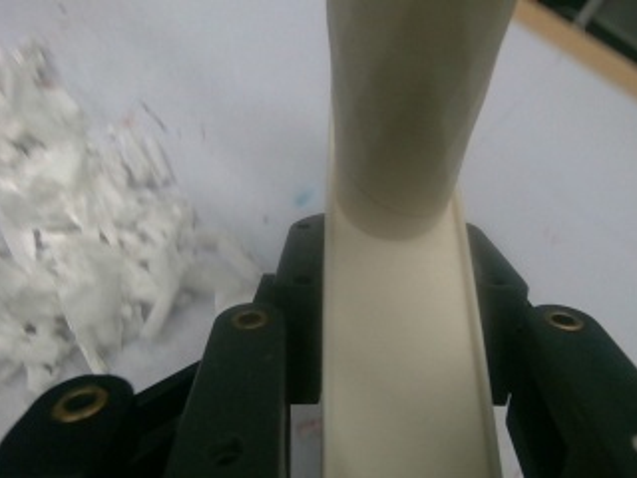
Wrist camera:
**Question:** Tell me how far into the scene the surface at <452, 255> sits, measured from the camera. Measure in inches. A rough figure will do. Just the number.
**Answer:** 3

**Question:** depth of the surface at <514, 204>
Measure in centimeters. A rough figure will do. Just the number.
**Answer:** 24

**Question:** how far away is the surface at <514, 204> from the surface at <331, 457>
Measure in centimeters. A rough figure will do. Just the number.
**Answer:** 21

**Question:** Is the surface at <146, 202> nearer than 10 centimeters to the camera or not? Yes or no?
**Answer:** no

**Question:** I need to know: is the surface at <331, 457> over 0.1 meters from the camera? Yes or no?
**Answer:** no

